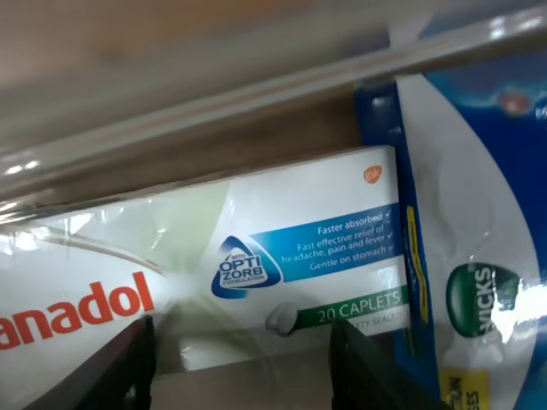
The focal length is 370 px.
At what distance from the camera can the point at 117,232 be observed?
0.084 m

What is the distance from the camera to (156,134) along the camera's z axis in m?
0.108

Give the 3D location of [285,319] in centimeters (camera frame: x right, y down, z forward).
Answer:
(0.3, 2.9, 9.4)

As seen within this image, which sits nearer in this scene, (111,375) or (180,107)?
(111,375)

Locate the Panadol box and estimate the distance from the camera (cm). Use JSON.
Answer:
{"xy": [164, 273], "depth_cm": 8.8}

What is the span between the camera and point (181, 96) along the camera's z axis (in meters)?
0.106

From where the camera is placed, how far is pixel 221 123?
110 mm

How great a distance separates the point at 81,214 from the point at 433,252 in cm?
8.2

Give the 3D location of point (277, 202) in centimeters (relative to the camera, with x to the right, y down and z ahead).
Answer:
(0.1, -0.1, 8.7)

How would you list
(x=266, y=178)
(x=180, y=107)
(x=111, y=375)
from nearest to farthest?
(x=111, y=375) → (x=266, y=178) → (x=180, y=107)

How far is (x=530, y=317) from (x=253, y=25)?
104 mm

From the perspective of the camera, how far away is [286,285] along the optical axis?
0.301ft

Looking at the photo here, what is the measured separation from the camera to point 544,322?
9.2cm

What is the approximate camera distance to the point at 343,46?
11.1 centimetres

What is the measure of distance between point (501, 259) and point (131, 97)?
104 millimetres

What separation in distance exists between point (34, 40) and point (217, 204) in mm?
71

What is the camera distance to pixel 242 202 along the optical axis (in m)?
0.086
